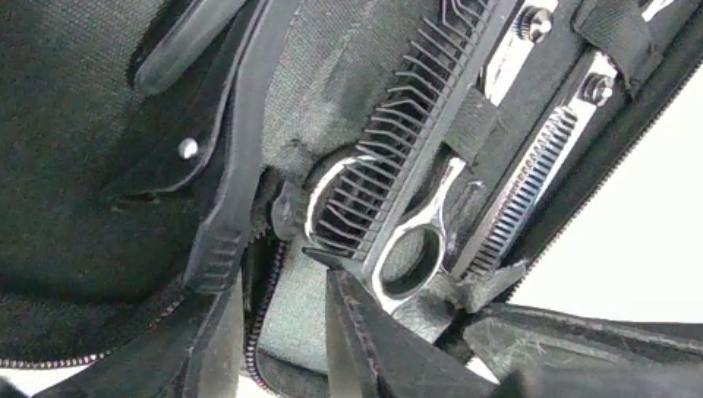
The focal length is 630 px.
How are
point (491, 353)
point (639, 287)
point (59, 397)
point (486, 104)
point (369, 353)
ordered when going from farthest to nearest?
point (639, 287) → point (491, 353) → point (486, 104) → point (369, 353) → point (59, 397)

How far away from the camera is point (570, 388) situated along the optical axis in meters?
0.035

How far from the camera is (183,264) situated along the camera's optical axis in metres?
0.130

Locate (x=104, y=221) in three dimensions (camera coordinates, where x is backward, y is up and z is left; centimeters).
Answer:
(-11.5, -0.4, 4.6)

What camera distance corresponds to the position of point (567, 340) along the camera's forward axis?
18.0 cm

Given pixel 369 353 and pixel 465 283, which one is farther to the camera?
pixel 465 283

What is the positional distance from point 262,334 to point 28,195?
0.233 feet

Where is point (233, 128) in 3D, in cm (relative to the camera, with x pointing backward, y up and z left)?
(-11.6, 1.3, 2.2)

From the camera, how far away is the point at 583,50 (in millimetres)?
188

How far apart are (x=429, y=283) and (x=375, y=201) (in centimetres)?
4.5

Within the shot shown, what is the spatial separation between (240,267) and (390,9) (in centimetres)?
6.6

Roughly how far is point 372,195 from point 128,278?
6.1cm

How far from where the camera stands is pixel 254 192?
5.00 inches

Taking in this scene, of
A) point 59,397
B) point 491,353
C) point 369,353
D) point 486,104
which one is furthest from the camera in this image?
point 491,353

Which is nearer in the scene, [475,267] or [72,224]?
[72,224]

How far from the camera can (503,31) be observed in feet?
0.524

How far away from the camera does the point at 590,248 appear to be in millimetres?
267

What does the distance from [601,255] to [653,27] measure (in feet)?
0.368

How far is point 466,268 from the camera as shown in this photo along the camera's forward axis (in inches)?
7.65

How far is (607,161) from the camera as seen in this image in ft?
0.671

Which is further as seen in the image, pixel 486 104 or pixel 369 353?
pixel 486 104

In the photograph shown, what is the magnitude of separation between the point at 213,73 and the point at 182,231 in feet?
0.110

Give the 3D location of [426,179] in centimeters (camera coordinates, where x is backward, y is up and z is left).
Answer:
(-16.5, 0.5, -1.9)
